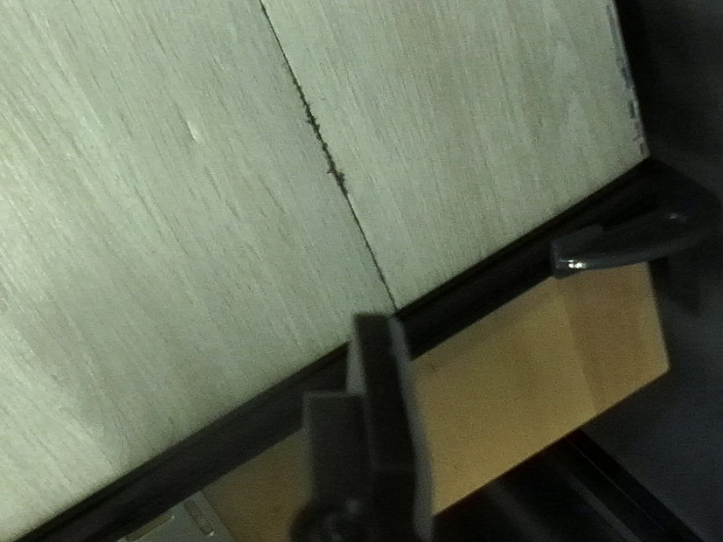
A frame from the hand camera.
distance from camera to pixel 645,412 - 0.78 meters
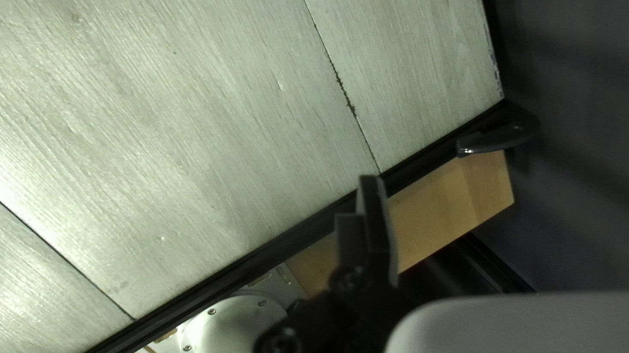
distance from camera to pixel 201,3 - 0.38 meters
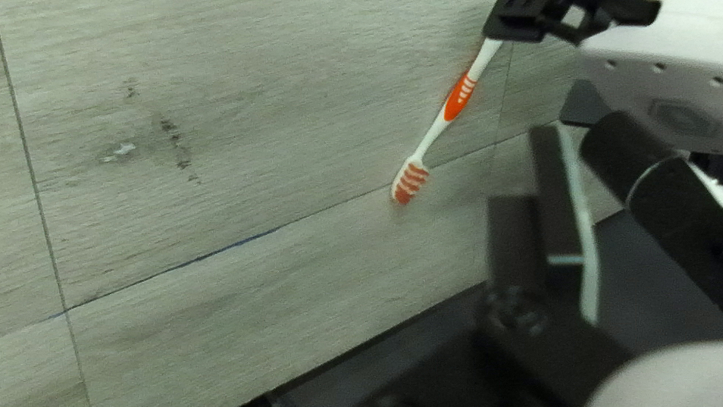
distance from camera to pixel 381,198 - 0.56 meters
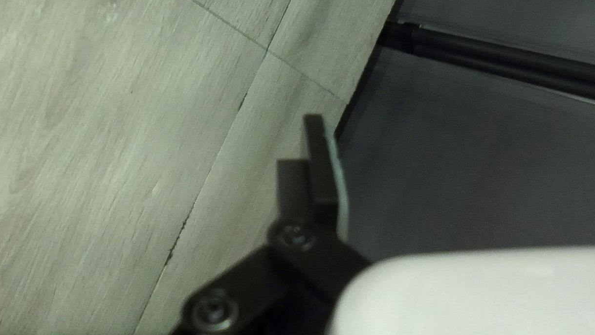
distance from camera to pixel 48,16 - 0.34 meters
